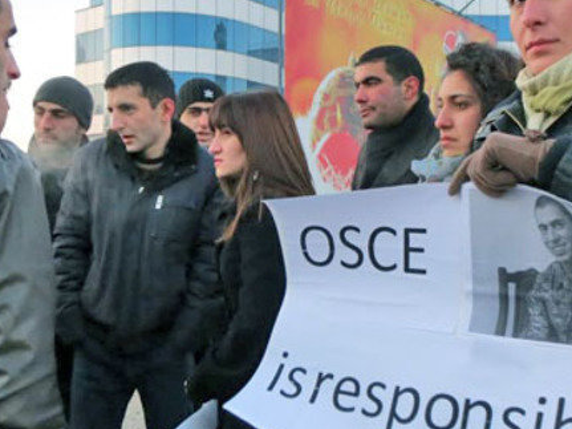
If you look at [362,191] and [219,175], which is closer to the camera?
[362,191]

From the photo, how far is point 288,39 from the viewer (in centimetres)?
543

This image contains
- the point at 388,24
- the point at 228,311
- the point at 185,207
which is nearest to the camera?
the point at 228,311

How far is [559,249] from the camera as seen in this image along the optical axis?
3.88ft

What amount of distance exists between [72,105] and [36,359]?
265 cm

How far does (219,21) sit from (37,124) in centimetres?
3100

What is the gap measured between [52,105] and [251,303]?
88.1 inches

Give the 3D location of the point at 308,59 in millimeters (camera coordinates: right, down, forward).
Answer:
(171, -1172, 5576)

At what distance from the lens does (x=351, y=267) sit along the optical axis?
4.83ft

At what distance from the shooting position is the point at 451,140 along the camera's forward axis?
278cm

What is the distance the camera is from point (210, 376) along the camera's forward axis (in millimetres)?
2216

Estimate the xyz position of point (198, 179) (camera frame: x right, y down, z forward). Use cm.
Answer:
(-38, -15, 321)

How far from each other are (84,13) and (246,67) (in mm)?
11066

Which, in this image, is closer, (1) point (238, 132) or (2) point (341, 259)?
(2) point (341, 259)

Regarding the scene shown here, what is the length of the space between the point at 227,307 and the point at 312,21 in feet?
11.8

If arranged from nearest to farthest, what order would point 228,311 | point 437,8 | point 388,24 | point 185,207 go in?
point 228,311 < point 185,207 < point 388,24 < point 437,8

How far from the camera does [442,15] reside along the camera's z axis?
927 cm

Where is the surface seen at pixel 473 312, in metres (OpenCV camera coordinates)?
(0.33, 0.17, 1.29)

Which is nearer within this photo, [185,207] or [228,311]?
[228,311]

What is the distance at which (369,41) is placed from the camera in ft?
22.4

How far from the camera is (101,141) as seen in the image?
3.39 meters

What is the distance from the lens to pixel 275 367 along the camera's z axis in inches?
59.8

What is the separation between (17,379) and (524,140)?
1047 millimetres
